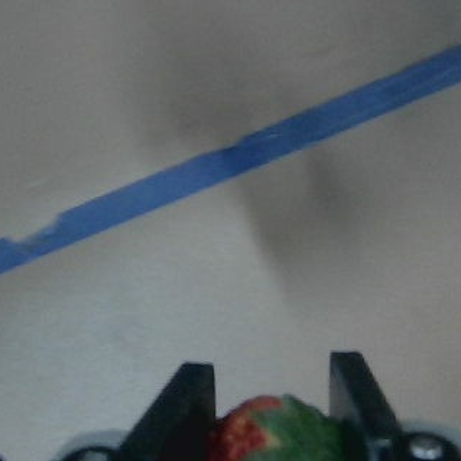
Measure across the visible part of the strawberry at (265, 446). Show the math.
True size ≈ 2.5 cm
Endpoints: (210, 446), (341, 446)
Size in pixels = 341 - 210 = 131 px
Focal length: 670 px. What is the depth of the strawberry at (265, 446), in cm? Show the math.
Distance = focal length × true size / size in pixels = 670 × 2.5 / 131 = 12.8 cm
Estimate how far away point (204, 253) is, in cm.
19.8
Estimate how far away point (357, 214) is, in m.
0.196
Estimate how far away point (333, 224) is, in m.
0.196
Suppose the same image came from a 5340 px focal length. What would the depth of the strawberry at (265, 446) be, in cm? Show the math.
Distance = focal length × true size / size in pixels = 5340 × 2.5 / 131 = 101.9 cm
